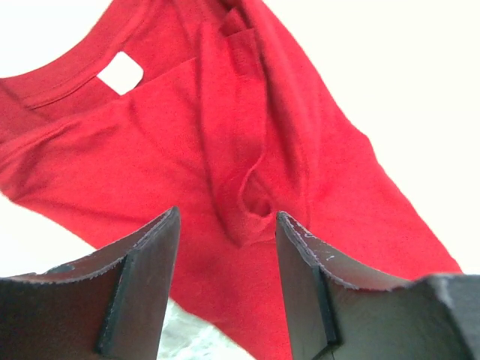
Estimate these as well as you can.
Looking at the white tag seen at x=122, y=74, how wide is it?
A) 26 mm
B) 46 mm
A) 26 mm
